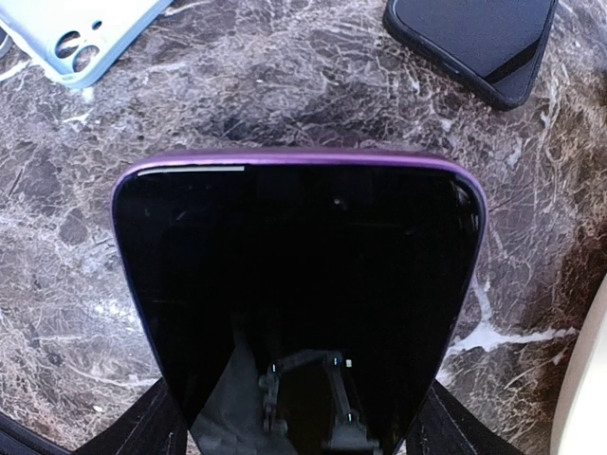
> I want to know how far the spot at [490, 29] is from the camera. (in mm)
112
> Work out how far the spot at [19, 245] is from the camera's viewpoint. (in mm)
122
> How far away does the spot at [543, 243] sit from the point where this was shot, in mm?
122
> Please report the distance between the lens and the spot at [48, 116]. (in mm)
122
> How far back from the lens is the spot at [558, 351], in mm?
122
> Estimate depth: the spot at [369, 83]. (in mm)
122
